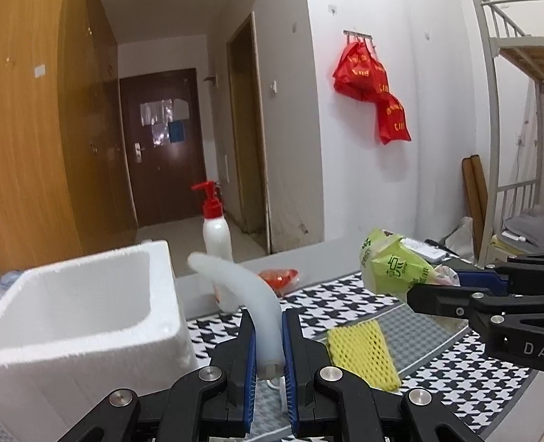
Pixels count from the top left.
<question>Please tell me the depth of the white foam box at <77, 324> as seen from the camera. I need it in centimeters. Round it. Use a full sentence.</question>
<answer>From the viewpoint of this photo, the white foam box at <77, 324> is 26 centimeters away.</answer>
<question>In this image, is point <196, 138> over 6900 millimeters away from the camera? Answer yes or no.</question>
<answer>No.</answer>
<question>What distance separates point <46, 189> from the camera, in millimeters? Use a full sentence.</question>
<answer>The range from the camera to point <46, 189> is 1088 millimeters.</answer>
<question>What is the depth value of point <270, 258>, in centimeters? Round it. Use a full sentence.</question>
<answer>The z-distance from the camera to point <270, 258> is 62 centimeters.</answer>
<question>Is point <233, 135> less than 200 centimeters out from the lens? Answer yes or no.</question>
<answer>No.</answer>
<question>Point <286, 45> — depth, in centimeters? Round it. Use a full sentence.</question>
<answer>Point <286, 45> is at a depth of 156 centimeters.</answer>
